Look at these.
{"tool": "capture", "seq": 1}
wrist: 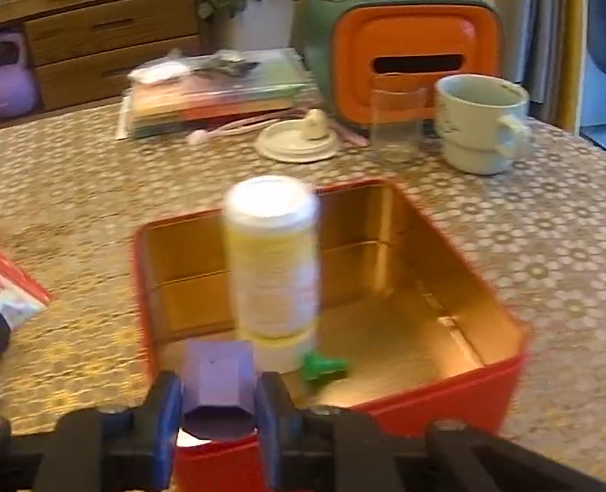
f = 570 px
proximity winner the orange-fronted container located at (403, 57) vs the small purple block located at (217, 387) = the small purple block
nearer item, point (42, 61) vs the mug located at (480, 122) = the mug located at (480, 122)
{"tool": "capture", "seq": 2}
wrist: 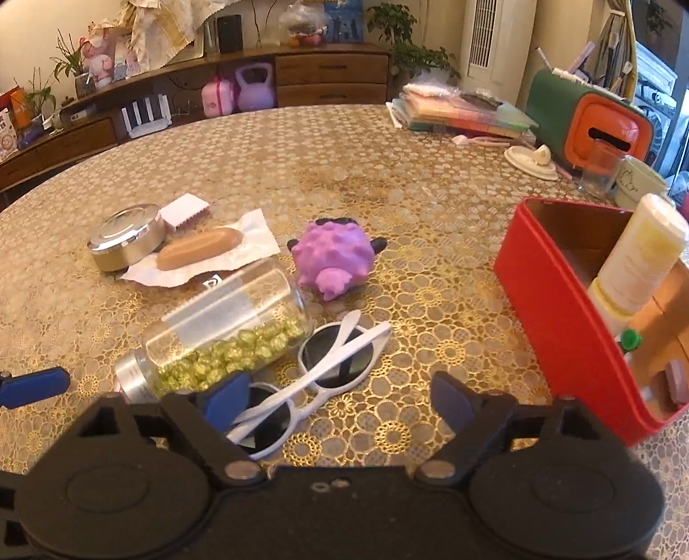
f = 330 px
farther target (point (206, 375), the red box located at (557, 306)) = the red box located at (557, 306)
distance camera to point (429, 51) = 1273 mm
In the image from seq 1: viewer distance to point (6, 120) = 1517 mm
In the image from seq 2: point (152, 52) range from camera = 1158 mm
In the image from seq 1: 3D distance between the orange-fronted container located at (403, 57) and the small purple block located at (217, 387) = 466 mm
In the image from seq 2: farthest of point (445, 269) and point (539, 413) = point (445, 269)
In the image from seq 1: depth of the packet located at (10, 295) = 178 mm
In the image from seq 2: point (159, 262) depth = 225 mm
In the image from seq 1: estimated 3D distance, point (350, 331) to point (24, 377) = 209 mm
